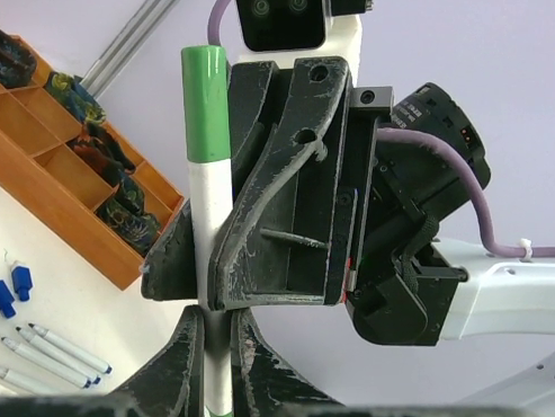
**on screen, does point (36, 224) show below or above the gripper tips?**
above

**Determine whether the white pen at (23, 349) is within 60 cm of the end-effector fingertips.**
yes

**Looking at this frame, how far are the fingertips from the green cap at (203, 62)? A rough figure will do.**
roughly 8 cm

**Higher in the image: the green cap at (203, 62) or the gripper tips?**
the green cap at (203, 62)

